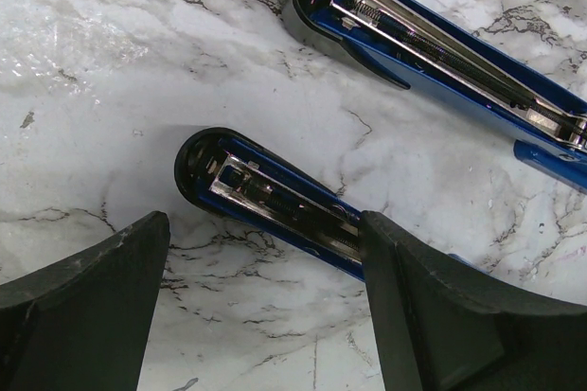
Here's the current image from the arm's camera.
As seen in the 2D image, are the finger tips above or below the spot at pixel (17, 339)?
Above.
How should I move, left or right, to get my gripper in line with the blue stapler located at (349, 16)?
Right.
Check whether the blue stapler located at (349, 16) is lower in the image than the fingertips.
No.
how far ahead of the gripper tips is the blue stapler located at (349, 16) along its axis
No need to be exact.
About 4 cm.
